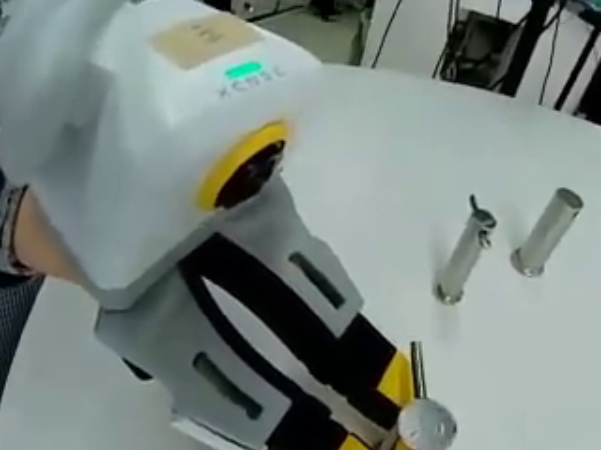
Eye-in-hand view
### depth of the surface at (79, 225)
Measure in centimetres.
8.2 centimetres.

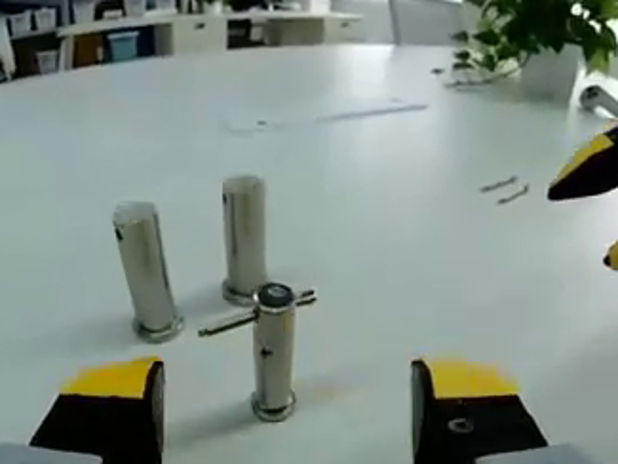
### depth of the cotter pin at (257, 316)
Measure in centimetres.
12.3 centimetres.

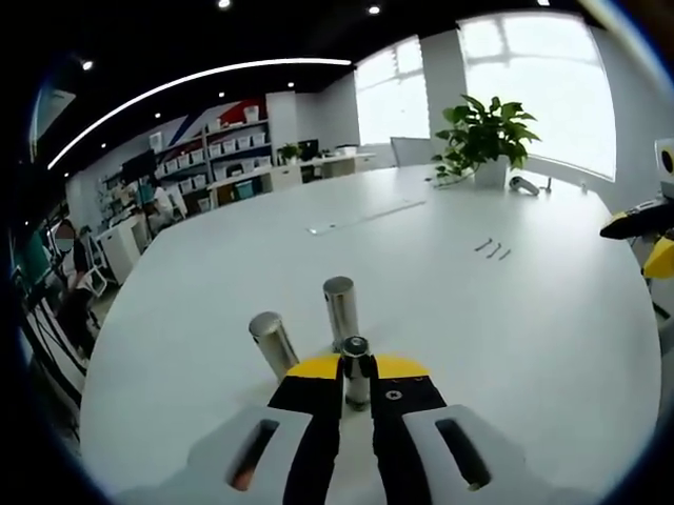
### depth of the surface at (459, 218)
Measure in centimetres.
40.4 centimetres.

